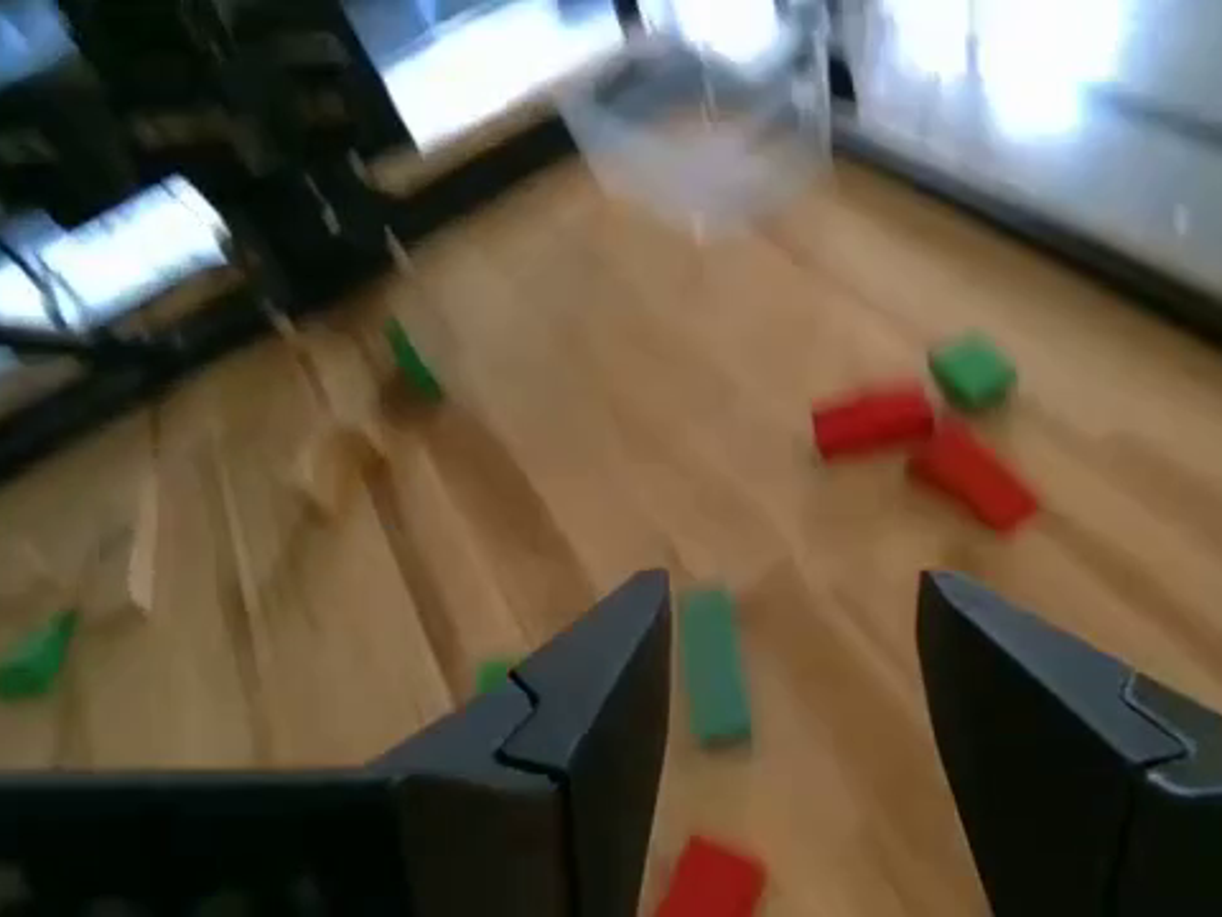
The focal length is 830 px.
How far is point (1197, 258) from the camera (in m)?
0.461
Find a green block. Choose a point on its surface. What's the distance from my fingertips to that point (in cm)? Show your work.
Where the fingertips would meet: pixel (805, 601), depth ≈ 10.9 cm
Green block: pixel (719, 699), depth ≈ 35.6 cm
Ahead = object depth − fingertip depth = 35.6 − 10.9 = 24.7 cm
Right of the fingertips ≈ -1.3 cm
Down from the fingertips ≈ 8.4 cm
Total distance = √(ahead² + right² + down²) = √(24.7² + (-1.3)² + 8.4²) = 26.1 cm
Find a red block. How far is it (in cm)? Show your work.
Location: (955, 462)
Edges: (928, 441), (1024, 521)
Span in the image = √((1024 − 928)² + (521 − 441)²) = 125 px
True span ≈ 5.8 cm
Distance = focal length × true span / span in the image = 830 × 5.8 / 125 = 38.5 cm
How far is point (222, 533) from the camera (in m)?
0.526
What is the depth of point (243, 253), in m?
0.654
